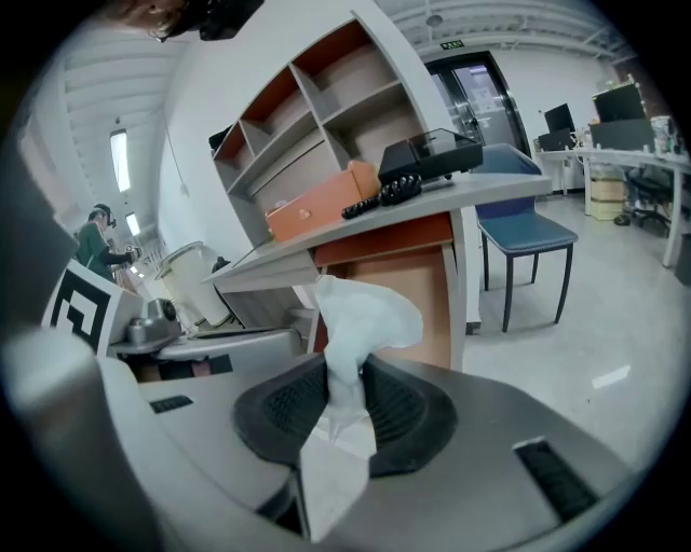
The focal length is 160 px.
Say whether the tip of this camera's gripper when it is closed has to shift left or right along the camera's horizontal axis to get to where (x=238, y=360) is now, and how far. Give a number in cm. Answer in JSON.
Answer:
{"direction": "left", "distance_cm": 6.7}

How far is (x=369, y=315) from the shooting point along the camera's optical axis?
0.106m

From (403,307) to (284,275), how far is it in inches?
10.91

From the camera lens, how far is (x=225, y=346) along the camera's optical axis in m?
0.086

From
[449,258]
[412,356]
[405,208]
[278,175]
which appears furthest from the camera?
[278,175]

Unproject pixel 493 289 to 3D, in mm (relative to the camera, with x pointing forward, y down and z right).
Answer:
(838, 118, 959)

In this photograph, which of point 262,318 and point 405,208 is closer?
point 405,208

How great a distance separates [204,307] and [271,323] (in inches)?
38.40

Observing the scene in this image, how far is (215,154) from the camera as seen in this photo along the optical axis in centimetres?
58.6

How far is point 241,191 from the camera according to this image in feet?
2.464

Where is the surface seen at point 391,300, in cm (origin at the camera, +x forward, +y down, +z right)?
(11.4, 2.1, 3.2)

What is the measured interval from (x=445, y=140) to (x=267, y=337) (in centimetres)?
29.4

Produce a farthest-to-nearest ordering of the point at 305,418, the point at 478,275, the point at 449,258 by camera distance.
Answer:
the point at 478,275 → the point at 449,258 → the point at 305,418

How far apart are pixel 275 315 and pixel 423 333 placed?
85.8cm

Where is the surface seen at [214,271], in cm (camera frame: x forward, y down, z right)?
(104.0, -0.2, -101.3)

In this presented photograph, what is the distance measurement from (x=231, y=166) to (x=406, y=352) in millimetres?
1121

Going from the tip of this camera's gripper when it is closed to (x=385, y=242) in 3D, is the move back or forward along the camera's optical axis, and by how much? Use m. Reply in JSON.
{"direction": "forward", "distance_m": 0.098}

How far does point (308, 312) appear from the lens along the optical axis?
86.9cm

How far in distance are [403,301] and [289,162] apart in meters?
0.756

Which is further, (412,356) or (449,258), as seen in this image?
(412,356)

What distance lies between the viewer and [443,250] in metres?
0.176

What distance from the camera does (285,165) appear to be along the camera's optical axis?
621mm

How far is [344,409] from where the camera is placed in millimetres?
84

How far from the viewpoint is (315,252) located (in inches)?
10.65

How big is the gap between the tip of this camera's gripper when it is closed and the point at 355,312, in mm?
29

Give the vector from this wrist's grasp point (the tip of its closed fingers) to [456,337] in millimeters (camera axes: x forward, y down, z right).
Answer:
(32, 14, 117)

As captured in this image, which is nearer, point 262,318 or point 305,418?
point 305,418
